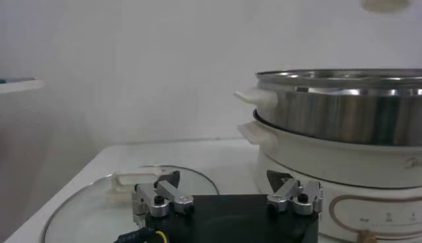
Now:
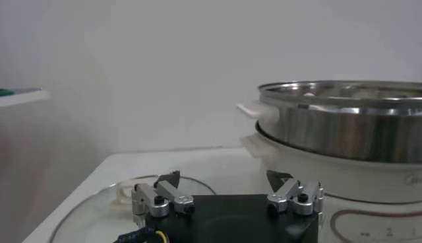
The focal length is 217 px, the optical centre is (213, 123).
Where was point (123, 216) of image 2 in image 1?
[119, 206]
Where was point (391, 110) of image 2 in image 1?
[393, 91]
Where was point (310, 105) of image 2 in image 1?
[309, 88]
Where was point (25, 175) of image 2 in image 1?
[21, 167]
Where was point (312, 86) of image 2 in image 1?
[312, 74]
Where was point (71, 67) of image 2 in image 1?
[66, 56]
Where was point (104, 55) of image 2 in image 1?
[100, 44]
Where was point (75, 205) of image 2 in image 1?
[71, 194]
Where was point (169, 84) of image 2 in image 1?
[166, 74]
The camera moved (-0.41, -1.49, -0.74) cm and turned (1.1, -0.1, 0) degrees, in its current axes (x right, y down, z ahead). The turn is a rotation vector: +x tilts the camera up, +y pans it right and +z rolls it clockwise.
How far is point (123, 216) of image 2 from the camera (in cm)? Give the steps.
Match in image 1: (119, 206)
Lens distortion: small
Corrected for the turn = (119, 206) rotated by (-1.1, 0.1, 0) degrees = (119, 211)
Parallax in y = 211 - 216 = -5 px, too small to triangulate
Estimated depth ≈ 38.5 cm
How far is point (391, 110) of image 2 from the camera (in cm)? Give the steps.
Match in image 1: (393, 91)
Lens distortion: small
Corrected for the turn = (393, 91) rotated by (-1.1, 0.1, 0) degrees = (393, 95)
Parallax in y = 95 - 110 = -15 px
Pixels from centre = 95 - 123 = -28 px
Depth = (focal length × move down - pixels from centre × move ahead) / parallax = (217 × (-1.49) - (-28) × (-0.74)) / (-15) = (-323.33 - 20.72) / (-15) = -344.05 / (-15) = 22.9 cm
